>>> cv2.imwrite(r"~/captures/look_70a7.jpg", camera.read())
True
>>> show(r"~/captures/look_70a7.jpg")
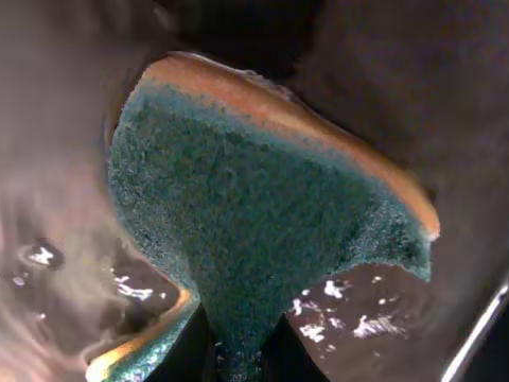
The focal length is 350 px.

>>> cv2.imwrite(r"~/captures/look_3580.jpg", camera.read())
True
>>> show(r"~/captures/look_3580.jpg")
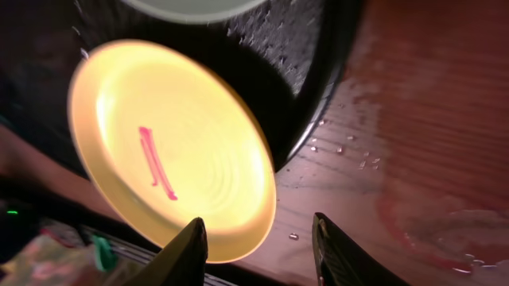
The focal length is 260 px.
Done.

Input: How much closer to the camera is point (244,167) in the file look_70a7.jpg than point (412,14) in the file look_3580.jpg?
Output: 5 centimeters.
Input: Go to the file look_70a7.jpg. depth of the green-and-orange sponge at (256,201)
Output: 7 centimeters.
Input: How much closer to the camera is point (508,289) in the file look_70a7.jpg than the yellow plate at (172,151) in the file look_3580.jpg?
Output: 11 centimeters.
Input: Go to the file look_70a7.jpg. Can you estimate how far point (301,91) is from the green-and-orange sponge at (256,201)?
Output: 3 centimeters.
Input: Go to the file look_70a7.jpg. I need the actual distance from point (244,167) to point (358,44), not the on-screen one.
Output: 3 centimeters.
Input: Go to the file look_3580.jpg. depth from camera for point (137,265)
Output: 38 centimeters.
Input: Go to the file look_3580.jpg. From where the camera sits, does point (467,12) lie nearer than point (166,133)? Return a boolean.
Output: True
